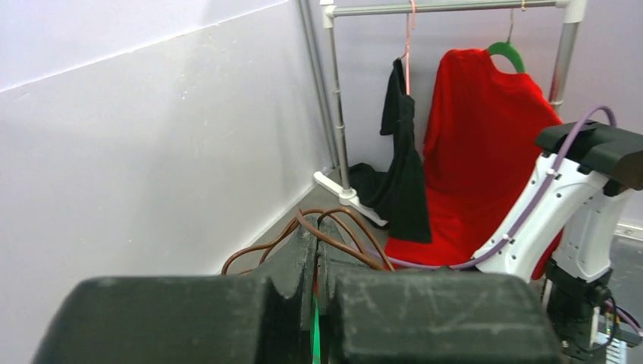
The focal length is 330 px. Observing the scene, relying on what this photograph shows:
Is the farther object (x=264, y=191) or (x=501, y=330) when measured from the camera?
(x=264, y=191)

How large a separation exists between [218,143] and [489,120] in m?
0.633

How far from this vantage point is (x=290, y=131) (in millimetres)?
1037

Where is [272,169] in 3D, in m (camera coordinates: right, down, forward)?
(-0.150, -0.045, 1.013)

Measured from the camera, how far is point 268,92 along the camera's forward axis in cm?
93.3

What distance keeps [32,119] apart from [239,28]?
481mm

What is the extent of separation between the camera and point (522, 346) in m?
0.030

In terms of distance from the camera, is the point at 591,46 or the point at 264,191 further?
the point at 264,191

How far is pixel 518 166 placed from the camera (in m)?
0.627

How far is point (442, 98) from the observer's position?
2.673ft

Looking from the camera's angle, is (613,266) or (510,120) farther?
(613,266)

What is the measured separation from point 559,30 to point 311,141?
0.719 meters

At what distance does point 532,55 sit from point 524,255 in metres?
0.503

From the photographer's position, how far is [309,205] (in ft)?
3.532

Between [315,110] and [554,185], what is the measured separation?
0.819 metres

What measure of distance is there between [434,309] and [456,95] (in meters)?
0.821

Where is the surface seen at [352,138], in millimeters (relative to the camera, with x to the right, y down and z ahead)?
(108, -159, 1141)

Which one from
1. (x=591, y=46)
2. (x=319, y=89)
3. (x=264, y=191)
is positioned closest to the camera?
(x=591, y=46)

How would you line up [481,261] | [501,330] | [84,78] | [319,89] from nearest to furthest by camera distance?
[501,330]
[481,261]
[84,78]
[319,89]

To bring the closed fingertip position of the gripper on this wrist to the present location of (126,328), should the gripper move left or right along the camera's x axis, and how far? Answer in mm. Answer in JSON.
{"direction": "left", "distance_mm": 16}

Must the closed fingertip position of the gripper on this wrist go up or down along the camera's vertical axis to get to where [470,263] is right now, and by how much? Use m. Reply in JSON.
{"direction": "down", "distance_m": 0.096}

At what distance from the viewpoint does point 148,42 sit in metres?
0.661

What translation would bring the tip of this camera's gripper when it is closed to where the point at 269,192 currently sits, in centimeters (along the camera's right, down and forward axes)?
(-15.8, 0.7, 87.0)

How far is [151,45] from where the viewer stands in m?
0.664

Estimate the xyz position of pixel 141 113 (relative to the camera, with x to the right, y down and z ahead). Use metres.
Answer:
(-0.374, -0.147, 0.676)

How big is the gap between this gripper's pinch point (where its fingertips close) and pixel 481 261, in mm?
389

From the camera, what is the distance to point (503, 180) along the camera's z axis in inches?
26.99
